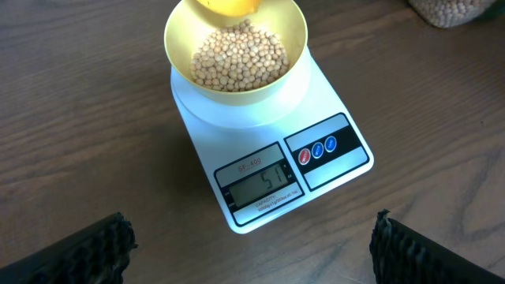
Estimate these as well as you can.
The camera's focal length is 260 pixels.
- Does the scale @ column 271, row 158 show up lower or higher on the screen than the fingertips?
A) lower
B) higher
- B
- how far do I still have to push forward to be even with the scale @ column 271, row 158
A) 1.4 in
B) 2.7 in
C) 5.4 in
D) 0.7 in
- C
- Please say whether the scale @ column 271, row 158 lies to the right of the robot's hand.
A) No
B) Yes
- B
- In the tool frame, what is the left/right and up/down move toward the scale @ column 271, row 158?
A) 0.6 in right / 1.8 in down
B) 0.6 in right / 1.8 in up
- A
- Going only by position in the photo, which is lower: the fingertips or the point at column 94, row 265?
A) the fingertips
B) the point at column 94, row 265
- B
